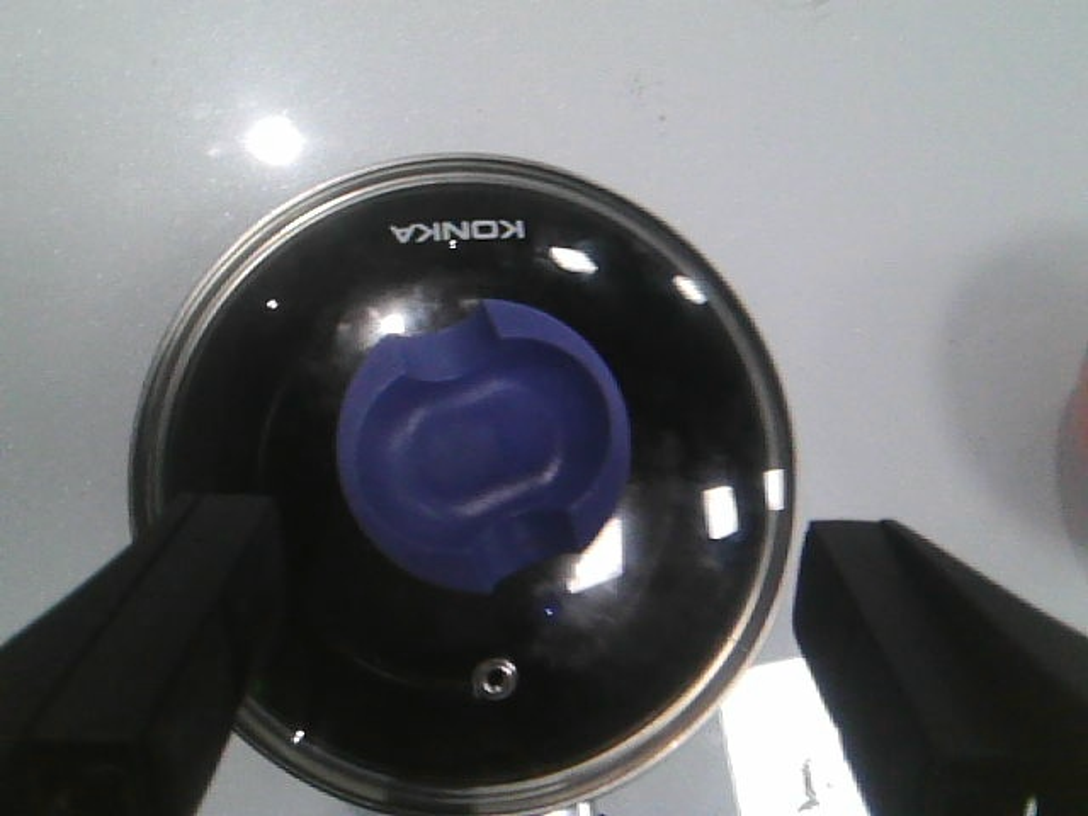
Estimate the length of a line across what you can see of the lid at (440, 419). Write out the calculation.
True size ≈ 16.9 cm
Edge pixels: (323, 188), (622, 777)
Size in the image = √((622 - 323)² + (777 - 188)²) = 661 px
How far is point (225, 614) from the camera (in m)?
0.084
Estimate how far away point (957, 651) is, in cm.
8.0
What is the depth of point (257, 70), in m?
0.323
